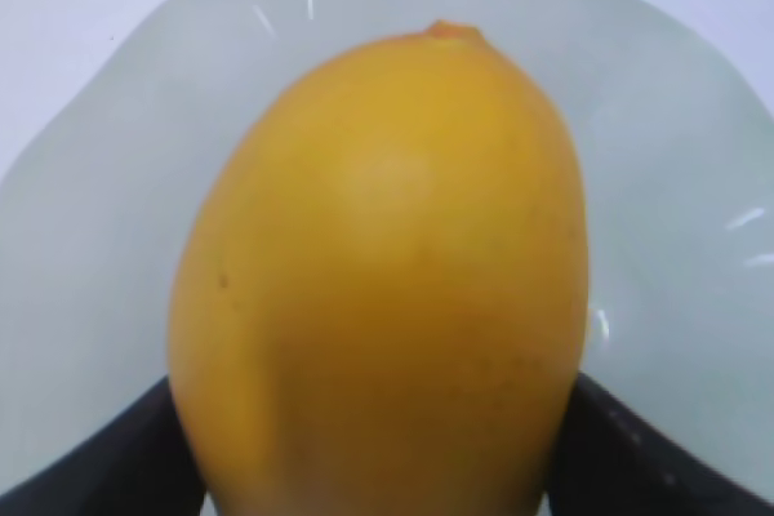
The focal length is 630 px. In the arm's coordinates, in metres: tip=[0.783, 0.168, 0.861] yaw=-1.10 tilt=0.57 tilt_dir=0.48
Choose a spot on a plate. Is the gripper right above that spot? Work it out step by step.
Plate: at (65, 254)
Going straight down, the gripper lands at: (375, 432)
Gap right in the image ≈ -0.082 m
Gap up in the image ≈ 0.041 m
Image right, in the arm's axes = (cos(yaw), sin(yaw)) = (cos(-1.10), sin(-1.10)) = (0.454, -0.891)
Image up, in the arm's axes = (-sin(yaw), cos(yaw)) = (0.891, 0.454)
Move = gap right × image right + gap up × image up = -0.082 × (0.454, -0.891) + 0.041 × (0.891, 0.454) = (-0.001, 0.092) m
Target = tip + move = (0.783, 0.168) + (-0.001, 0.092) = (0.782, 0.260) m
Distance to move = √((-0.001)² + 0.092²) = 0.092 m
Lined up (within 0.02 m)? 0.092 ≥ 0.02, so no
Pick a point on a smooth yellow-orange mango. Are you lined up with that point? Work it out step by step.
Smooth yellow-orange mango: at (379, 306)
Going straight down, the gripper lands at: (375, 432)
Gap right in the image ≈ -0.001 m
Gap up in the image ≈ 0.018 m
Image right, in the arm's axes = (cos(yaw), sin(yaw)) = (cos(-1.10), sin(-1.10)) = (0.454, -0.891)
Image up, in the arm's axes = (-sin(yaw), cos(yaw)) = (0.891, 0.454)
Move = gap right × image right + gap up × image up = -0.001 × (0.454, -0.891) + 0.018 × (0.891, 0.454) = (0.016, 0.009) m
Target = tip + move = (0.783, 0.168) + (0.016, 0.009) = (0.799, 0.177) m
Distance to move = √(0.016² + 0.009²) = 0.018 m
Lined up (within 0.02 m)? 0.018 < 0.02, so yes
